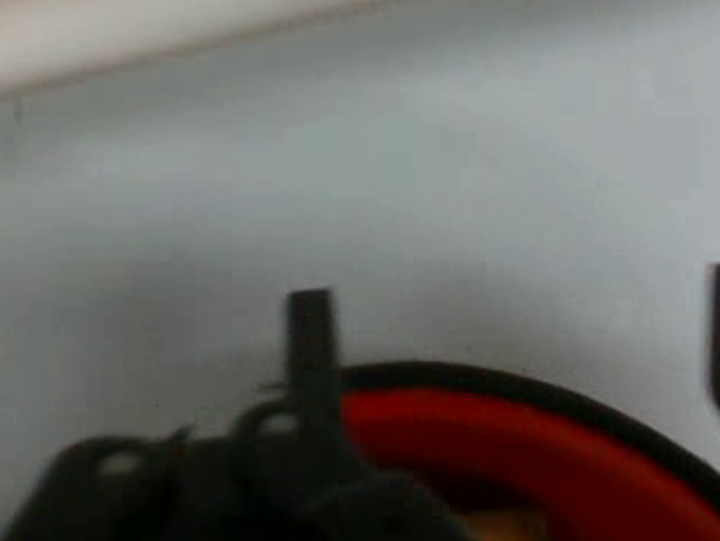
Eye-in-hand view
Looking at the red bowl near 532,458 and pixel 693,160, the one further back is pixel 693,160.
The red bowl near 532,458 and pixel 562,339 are 59 mm apart.
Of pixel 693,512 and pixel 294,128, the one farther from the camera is pixel 294,128.
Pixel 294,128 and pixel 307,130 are 3 mm apart.
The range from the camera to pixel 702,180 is 297 mm.
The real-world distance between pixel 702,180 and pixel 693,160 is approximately 5 mm.
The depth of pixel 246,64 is 311 mm.
